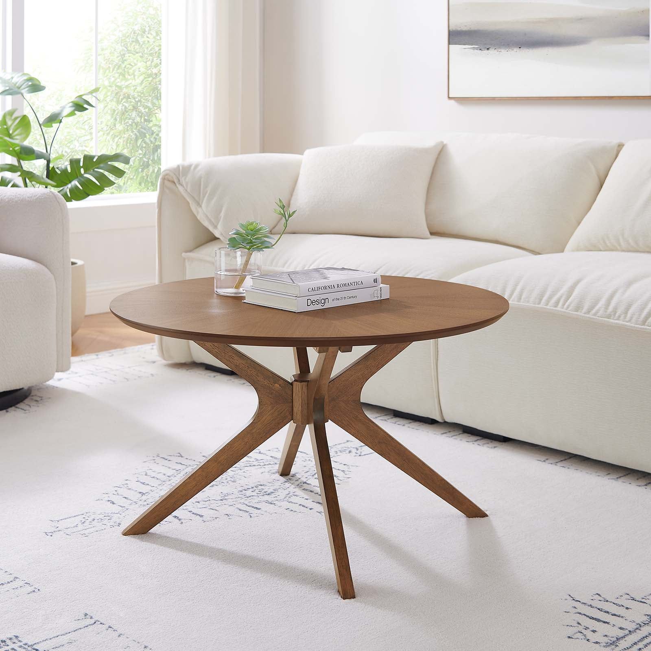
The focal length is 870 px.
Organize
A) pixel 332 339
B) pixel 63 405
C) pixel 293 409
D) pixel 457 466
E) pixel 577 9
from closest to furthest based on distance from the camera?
pixel 332 339
pixel 293 409
pixel 457 466
pixel 63 405
pixel 577 9

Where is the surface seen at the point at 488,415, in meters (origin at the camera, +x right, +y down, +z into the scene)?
(0.44, 0.24, 2.37)

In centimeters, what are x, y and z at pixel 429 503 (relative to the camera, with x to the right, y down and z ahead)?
(23, 40, 197)

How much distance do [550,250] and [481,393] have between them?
708 mm

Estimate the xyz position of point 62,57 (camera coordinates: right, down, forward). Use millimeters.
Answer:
(-1243, -1263, 4109)

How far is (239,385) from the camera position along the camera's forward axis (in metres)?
2.98

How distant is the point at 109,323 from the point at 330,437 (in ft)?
6.17

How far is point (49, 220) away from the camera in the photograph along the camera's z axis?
2744mm

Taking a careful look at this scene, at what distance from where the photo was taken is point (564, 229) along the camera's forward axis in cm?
283

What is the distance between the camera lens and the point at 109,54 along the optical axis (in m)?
4.26

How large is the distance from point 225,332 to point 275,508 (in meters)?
0.61

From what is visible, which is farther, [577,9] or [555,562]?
[577,9]

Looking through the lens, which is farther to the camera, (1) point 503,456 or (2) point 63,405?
(2) point 63,405

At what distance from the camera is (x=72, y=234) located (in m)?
4.07

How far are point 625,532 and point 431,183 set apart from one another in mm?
1676

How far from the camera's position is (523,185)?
2908 millimetres

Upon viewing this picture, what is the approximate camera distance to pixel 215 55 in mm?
4293

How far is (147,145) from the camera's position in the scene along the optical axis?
444 centimetres

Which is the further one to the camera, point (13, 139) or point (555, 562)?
point (13, 139)

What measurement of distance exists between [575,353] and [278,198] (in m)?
1.42

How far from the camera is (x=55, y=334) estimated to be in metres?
2.79

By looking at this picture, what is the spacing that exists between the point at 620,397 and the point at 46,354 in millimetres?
1702

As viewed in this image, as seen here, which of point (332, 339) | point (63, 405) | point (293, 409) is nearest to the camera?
point (332, 339)
